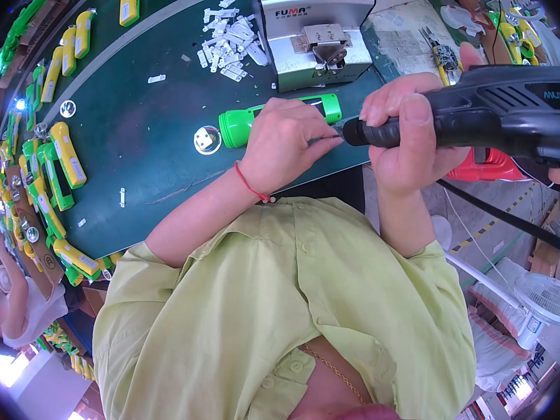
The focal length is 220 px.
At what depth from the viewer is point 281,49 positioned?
0.20 metres

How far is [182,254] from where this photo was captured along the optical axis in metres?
0.23

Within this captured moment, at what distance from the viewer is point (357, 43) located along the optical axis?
0.19m

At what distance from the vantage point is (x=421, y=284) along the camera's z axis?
19.3 cm

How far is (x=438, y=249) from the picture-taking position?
0.23 meters

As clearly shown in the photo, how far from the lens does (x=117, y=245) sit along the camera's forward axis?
34.8 cm

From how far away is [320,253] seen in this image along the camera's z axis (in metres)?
0.21

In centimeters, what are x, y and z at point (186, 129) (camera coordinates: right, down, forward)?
(-14.6, -12.5, 29.6)

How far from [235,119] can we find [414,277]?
0.963 ft

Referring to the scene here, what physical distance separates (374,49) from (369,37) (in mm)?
27

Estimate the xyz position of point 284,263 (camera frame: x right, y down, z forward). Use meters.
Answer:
(0.005, 0.051, 0.200)

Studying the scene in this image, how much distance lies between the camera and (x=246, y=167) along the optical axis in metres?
0.21

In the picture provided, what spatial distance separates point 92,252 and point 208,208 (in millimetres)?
419

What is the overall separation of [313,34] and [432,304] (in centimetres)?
31.9

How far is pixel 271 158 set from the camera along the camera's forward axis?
0.20 m

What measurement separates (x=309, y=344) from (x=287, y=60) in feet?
0.96

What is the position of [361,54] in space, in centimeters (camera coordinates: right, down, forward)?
(10.0, -18.9, 19.6)
